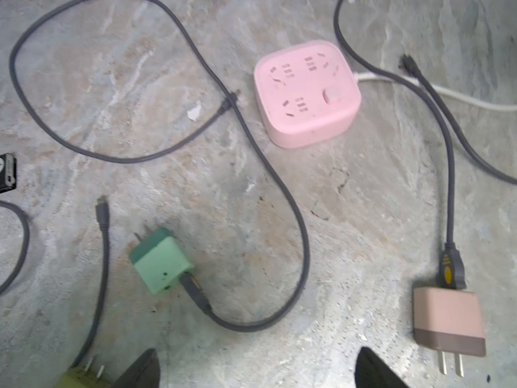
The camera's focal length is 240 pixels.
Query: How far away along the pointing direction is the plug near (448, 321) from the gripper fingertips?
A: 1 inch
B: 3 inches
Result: B
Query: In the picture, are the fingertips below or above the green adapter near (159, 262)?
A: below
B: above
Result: A
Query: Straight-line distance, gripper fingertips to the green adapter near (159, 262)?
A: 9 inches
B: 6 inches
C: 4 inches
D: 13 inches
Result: B
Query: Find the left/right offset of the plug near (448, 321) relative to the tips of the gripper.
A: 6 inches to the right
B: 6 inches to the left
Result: A
